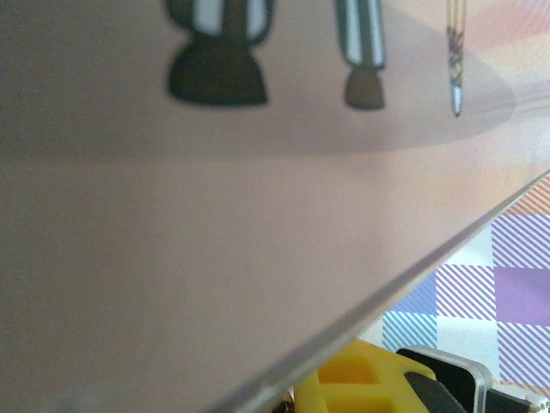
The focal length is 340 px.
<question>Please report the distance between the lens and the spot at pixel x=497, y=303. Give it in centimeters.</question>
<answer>About 54.5 centimeters.</answer>
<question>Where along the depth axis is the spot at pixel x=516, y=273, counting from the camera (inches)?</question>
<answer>About 21.4 inches.</answer>
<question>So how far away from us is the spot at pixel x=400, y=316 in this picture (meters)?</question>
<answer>About 0.594 meters.</answer>
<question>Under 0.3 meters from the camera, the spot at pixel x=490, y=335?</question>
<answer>No.</answer>
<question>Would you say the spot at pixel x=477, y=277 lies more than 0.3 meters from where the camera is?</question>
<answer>Yes.</answer>
